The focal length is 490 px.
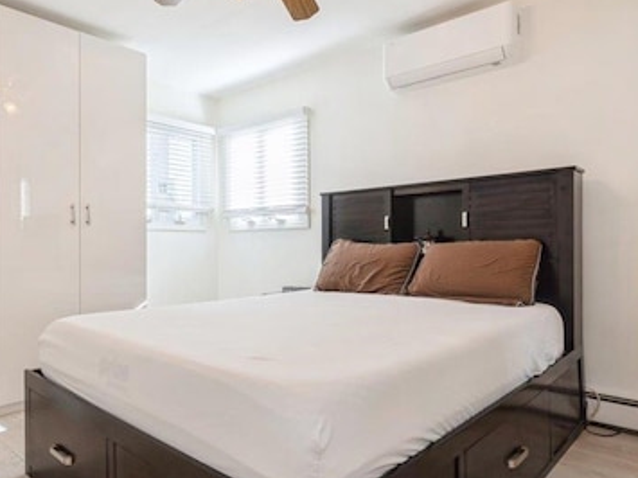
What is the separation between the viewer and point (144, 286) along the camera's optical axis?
133 inches

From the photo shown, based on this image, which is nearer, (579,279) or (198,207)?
(579,279)

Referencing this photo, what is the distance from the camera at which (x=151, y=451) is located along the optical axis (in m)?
1.28

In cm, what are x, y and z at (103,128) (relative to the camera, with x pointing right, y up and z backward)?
(-146, 75, -311)

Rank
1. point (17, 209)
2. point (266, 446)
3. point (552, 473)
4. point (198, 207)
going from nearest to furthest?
point (266, 446) → point (552, 473) → point (17, 209) → point (198, 207)

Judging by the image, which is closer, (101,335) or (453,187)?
(101,335)

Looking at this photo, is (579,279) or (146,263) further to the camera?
(146,263)

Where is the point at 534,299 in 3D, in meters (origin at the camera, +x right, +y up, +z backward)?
(1.08, -0.31, -2.67)

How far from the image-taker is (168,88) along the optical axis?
4.20m

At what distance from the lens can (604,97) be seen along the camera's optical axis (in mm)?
2790

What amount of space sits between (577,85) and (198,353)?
8.43 feet

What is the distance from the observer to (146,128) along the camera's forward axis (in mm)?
3632

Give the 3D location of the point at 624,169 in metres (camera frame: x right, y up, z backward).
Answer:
(1.53, 0.35, -2.74)

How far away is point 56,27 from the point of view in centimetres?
284

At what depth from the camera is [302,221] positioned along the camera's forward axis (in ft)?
13.1

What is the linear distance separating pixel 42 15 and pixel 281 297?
2.34 m

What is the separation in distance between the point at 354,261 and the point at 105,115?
192 cm

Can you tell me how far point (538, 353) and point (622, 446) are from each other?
2.77 ft

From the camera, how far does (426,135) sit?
337cm

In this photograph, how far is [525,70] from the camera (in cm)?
302

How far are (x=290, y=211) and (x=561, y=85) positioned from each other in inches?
80.8

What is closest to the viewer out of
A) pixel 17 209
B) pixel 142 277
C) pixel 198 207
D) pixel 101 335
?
pixel 101 335

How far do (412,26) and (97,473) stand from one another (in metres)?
3.13
